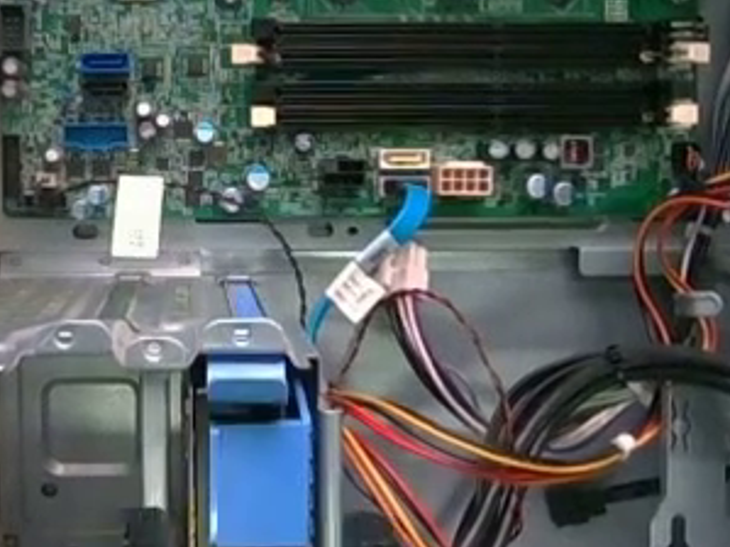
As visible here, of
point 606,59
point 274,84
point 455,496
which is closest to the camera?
point 274,84

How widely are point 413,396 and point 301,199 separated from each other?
84 millimetres

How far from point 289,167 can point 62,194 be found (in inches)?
3.12

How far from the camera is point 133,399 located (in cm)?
35.2

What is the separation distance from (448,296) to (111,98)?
0.140 m

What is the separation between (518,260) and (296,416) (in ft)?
0.574

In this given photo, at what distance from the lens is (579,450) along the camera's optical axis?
352 millimetres

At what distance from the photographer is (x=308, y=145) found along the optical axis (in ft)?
1.087

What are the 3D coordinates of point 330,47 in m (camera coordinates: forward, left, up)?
(0.328, 0.012, 0.077)

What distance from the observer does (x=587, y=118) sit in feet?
1.140

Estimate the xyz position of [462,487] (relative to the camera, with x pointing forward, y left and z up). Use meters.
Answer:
(0.369, -0.034, -0.077)

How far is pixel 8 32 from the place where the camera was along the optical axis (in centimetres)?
30.6

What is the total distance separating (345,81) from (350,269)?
0.075 metres

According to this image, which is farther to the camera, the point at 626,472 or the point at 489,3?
the point at 626,472

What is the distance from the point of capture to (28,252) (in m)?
0.327

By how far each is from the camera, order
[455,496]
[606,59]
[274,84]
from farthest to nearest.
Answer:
[455,496], [606,59], [274,84]

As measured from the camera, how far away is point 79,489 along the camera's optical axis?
35.2 centimetres

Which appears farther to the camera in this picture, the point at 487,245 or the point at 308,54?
the point at 487,245

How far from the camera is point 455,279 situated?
362mm

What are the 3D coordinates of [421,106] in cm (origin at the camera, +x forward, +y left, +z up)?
(33.6, -1.9, 5.8)

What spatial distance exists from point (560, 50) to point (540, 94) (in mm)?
16

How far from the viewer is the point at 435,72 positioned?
1.109ft

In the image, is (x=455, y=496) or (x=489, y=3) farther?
(x=455, y=496)
